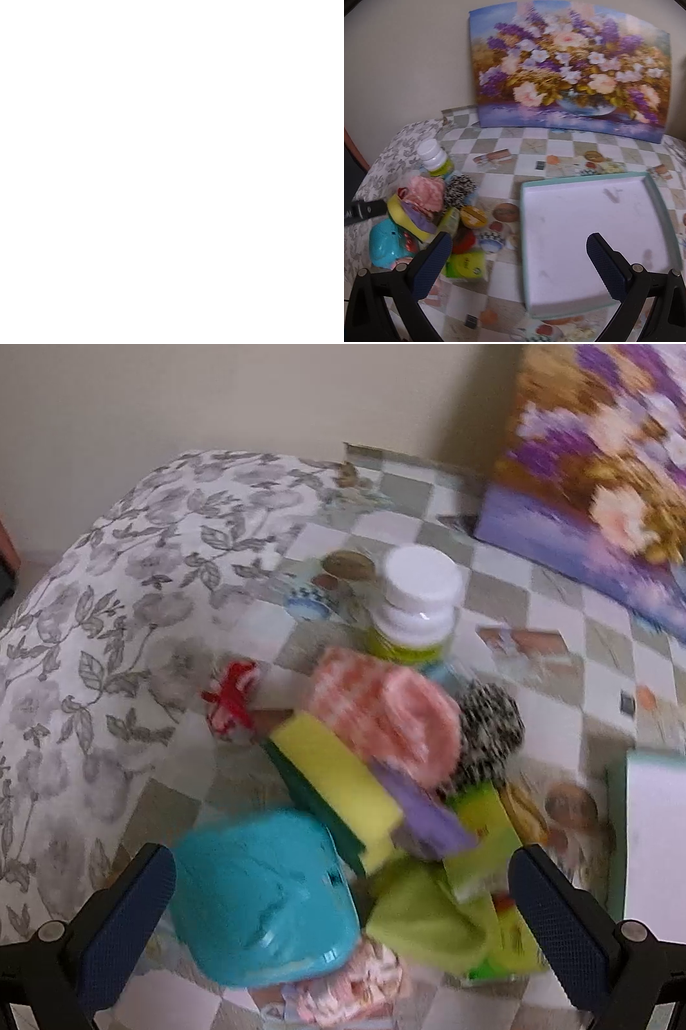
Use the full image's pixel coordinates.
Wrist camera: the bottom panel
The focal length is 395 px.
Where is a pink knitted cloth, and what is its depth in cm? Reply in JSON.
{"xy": [386, 704], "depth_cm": 21.1}
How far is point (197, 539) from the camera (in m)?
0.39
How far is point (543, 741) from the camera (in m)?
0.29
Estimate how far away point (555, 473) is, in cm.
29.6
